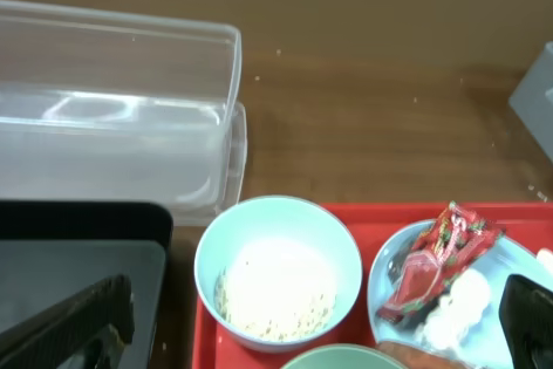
Prompt: If the gripper's shell got scuffed by the snack wrapper, which side, right or left in the camera's view, would the scuff most likely be on? Return JSON.
Response: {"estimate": "right"}

Prompt: Nudging the snack wrapper sideways with fingers on its right side in the camera's view: toward the gripper or away from the gripper? Return JSON.
Response: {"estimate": "toward the gripper"}

